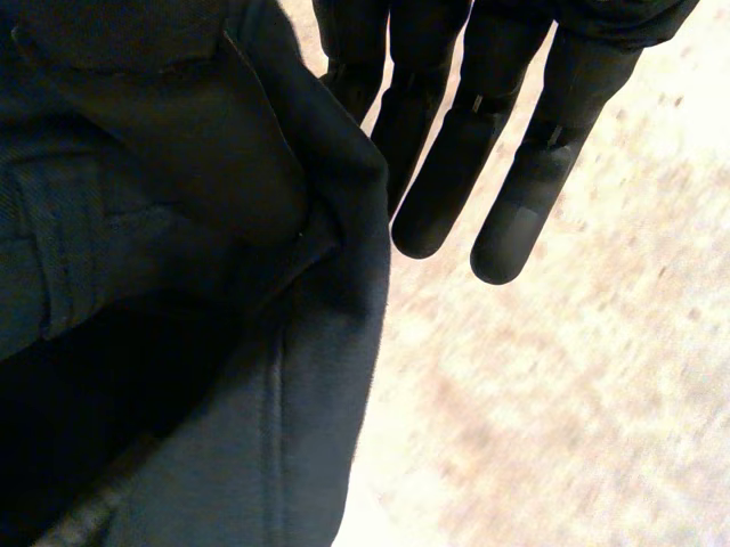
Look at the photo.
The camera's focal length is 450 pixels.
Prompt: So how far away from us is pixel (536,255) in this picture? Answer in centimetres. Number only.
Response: 54.4

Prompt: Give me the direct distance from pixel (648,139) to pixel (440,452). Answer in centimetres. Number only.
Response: 45.1

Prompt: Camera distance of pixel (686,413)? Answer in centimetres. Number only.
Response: 50.2

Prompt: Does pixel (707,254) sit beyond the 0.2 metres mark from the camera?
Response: yep

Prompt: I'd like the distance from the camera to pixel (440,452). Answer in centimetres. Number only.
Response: 55.6

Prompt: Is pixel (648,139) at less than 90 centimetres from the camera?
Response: yep

